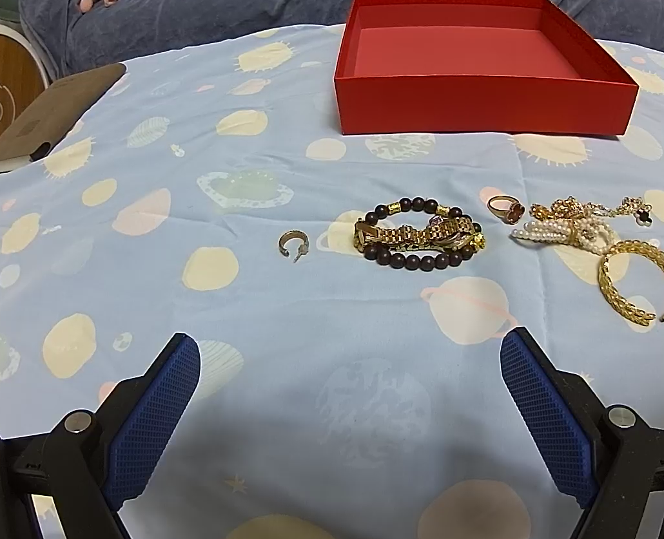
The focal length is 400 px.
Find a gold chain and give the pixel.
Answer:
(419,234)

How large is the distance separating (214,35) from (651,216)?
961 millimetres

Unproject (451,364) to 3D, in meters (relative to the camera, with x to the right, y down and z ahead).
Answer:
(0.055, 0.045, 0.176)

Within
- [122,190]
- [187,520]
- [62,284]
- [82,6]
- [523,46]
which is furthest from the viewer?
[82,6]

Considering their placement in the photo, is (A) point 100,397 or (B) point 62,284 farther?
(B) point 62,284

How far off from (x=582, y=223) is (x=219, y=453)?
0.748 feet

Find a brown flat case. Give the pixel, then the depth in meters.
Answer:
[52,118], 0.376 meters

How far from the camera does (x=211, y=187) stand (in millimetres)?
272

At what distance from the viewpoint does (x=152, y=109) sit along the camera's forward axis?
0.364 meters

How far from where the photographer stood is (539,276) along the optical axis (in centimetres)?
19.7

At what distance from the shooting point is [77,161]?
12.98 inches

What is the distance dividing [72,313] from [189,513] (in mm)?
150

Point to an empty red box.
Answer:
[484, 99]

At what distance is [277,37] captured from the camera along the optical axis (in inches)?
16.88

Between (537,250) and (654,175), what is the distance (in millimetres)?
146

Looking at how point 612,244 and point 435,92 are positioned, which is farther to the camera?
point 435,92

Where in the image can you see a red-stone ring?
[507,208]

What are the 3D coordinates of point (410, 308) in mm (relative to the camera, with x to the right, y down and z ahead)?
(39, 20, 198)

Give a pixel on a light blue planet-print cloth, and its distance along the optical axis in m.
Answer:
[287, 312], 0.205 m

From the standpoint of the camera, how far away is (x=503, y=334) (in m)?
0.182

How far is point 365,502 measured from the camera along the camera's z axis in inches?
5.70

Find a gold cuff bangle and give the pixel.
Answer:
(640, 283)

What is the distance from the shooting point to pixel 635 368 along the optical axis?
155mm
